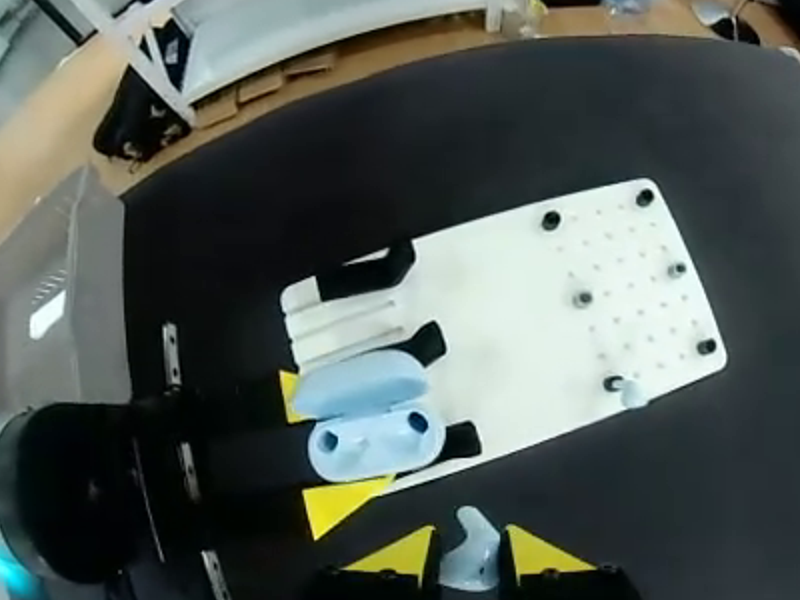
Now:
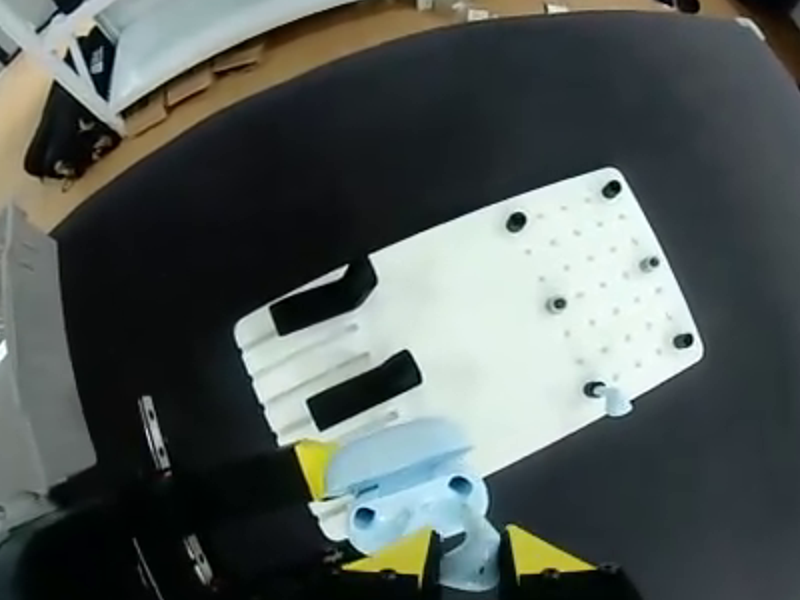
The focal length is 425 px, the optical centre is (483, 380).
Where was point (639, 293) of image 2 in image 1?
[665, 297]
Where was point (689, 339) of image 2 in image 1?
[712, 345]
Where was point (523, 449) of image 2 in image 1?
[538, 433]
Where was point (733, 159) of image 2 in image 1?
[768, 178]
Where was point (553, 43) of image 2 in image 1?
[594, 59]
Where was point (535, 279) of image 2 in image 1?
[564, 274]
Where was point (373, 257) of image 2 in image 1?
[415, 241]
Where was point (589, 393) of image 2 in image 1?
[607, 386]
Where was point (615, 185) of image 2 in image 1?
[648, 194]
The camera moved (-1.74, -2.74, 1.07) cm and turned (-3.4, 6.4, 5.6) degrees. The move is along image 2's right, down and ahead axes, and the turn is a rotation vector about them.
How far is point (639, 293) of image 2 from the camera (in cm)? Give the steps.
Same point in image 1: (665, 297)
Lens distortion: too large to triangulate
Depth by eye ~ 28.2 cm
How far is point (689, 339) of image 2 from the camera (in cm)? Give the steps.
Same point in image 1: (712, 345)
Lens distortion: too large to triangulate
Depth by eye ~ 27.8 cm
